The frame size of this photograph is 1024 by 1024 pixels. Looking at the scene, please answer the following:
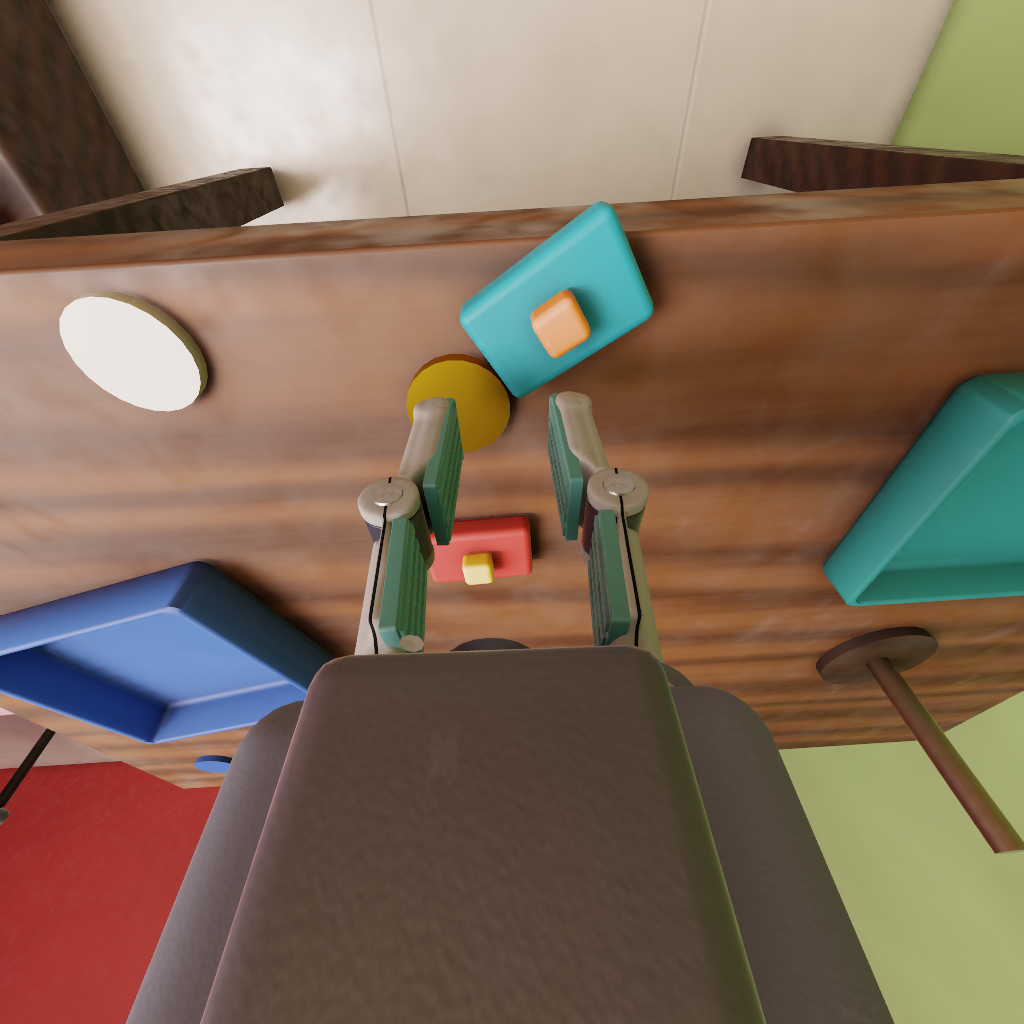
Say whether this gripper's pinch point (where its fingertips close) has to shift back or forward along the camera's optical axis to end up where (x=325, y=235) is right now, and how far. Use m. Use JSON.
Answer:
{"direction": "forward", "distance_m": 0.025}

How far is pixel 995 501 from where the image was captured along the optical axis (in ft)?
0.77

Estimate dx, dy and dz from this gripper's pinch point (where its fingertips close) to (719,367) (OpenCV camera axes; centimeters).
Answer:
(9.0, -4.2, 4.2)

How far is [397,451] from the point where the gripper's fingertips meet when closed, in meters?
0.08

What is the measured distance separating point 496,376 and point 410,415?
41 millimetres

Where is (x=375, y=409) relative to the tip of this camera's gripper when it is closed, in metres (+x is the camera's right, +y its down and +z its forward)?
(-0.057, -0.026, 0.048)

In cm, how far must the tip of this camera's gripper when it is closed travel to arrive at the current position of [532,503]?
9.4

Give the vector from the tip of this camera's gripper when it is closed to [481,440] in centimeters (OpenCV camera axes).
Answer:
(-1.1, -1.3, 5.5)

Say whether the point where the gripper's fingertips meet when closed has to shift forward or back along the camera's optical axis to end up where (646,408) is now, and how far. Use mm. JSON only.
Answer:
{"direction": "forward", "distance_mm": 54}

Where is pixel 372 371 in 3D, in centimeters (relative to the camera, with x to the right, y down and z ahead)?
(-5.7, -5.8, 17.1)

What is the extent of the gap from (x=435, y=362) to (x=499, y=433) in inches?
1.62

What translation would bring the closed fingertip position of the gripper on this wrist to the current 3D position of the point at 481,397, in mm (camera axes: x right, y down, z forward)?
(-10, -29, 40)

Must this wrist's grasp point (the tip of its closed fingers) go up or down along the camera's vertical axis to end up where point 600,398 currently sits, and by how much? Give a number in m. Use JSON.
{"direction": "up", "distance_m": 0.031}

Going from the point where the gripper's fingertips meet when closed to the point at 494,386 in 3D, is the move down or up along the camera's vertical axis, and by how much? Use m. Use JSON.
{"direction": "up", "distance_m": 0.032}

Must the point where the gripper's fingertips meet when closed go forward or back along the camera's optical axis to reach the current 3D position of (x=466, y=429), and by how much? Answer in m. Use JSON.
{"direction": "forward", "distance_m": 0.051}

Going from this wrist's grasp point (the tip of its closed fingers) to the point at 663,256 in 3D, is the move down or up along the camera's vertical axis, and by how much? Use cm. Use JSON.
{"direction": "up", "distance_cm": 7.1}

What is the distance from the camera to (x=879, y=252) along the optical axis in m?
0.15

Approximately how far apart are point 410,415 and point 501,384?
0.136 ft

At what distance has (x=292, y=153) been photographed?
2.368 ft

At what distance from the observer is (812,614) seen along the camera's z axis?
32.1 cm
